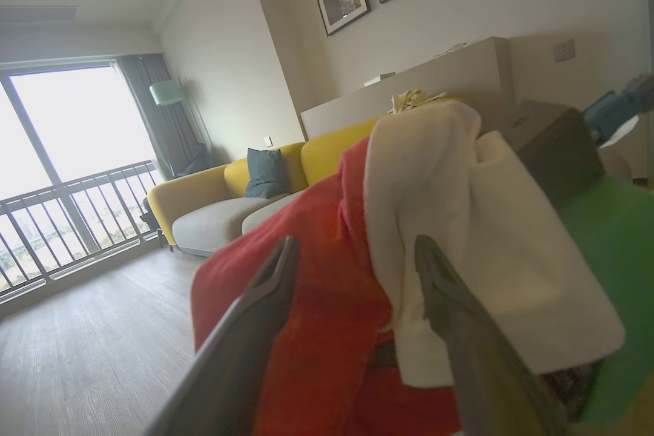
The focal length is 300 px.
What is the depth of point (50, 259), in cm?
234.2
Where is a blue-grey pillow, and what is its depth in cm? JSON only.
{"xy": [268, 183], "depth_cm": 186.6}
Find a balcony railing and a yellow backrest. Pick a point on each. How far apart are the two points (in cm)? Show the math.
Balcony railing: at (53, 227), depth: about 235.1 cm
Yellow backrest: at (236, 171), depth: about 234.1 cm
Difference across the image: about 164.8 cm
Depth difference = 235.1 - 234.1 = 1.0 cm
Straight-line distance = sqrt(difference across the image^2 + depth difference^2) = sqrt(164.8^2 + 1.0^2) = 164.8 cm
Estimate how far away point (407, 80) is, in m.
1.394
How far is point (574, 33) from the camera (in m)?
1.150
